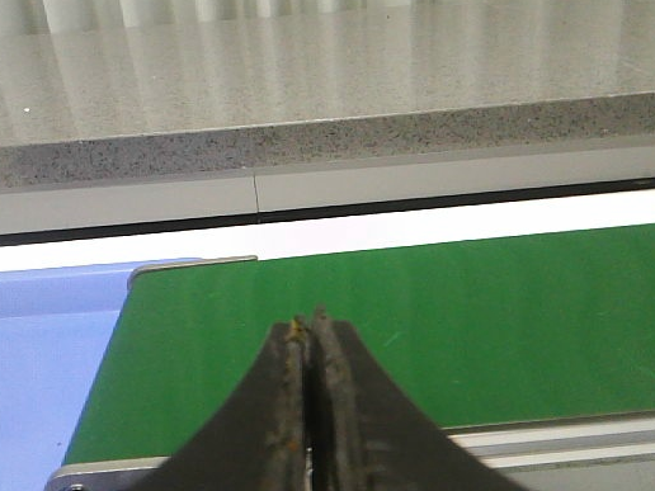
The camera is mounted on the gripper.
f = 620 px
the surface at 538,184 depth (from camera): 0.591 metres
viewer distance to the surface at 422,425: 0.081 metres
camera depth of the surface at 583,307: 0.320 metres
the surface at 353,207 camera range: 0.588 metres
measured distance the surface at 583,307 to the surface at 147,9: 0.885 metres
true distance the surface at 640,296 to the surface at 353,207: 0.301 metres
